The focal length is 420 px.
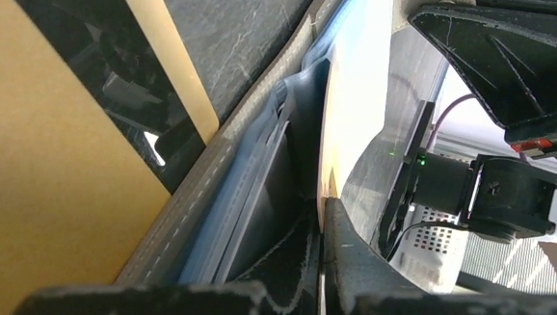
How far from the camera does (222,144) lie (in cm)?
9.3

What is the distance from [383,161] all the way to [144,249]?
0.848ft

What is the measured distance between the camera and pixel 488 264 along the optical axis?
11.187 ft

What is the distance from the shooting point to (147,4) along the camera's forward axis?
0.065 metres

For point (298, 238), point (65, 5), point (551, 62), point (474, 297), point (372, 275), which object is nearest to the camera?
point (474, 297)

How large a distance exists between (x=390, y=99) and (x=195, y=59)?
213 mm

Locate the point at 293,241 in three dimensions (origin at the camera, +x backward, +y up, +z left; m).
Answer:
(-0.096, -0.019, -0.004)

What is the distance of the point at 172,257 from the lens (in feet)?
0.285

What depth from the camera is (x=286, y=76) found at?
11.0 centimetres

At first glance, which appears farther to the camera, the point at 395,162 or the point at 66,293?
the point at 395,162

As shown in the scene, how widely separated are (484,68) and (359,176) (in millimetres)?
94

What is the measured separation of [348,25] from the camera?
12.8 centimetres

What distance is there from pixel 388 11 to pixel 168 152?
11.1 cm

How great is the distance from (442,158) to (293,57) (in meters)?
0.383

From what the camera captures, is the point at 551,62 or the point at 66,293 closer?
the point at 66,293

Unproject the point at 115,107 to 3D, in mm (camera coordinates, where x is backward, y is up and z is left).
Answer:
(-66, 8, 24)

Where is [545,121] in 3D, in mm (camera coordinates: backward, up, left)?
(-187, 17, -130)

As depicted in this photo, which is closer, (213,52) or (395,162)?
(213,52)

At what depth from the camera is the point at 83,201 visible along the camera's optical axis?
0.217 feet

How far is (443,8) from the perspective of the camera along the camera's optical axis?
0.175m

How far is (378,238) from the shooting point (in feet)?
1.351

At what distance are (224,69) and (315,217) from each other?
4.8 cm

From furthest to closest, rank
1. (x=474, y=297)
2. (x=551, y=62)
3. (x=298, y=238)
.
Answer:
1. (x=551, y=62)
2. (x=298, y=238)
3. (x=474, y=297)
